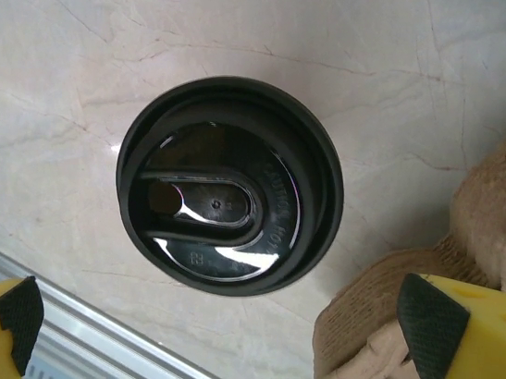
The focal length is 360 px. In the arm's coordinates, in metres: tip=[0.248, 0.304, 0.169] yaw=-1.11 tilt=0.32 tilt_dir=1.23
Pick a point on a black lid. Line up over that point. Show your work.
Black lid: pixel (230, 180)
Where the gripper would land: (241, 234)
Error right in the picture ~ -0.004 m
Error up in the picture ~ 0.019 m
Picture right, in the arm's axes = (cos(yaw), sin(yaw)) = (cos(-1.11), sin(-1.11)) = (0.445, -0.896)
Picture up, in the arm's axes = (-sin(yaw), cos(yaw)) = (0.896, 0.445)
Move = error right * picture right + error up * picture up = -0.004 * (0.445, -0.896) + 0.019 * (0.896, 0.445) = (0.015, 0.012) m
Goal = tip + move = (0.248, 0.304) + (0.015, 0.012) = (0.263, 0.316) m
Length of the move = sqrt(0.015**2 + 0.012**2) = 0.019 m
Already lined up (within 0.02 m)? 0.019 < 0.02, so yes
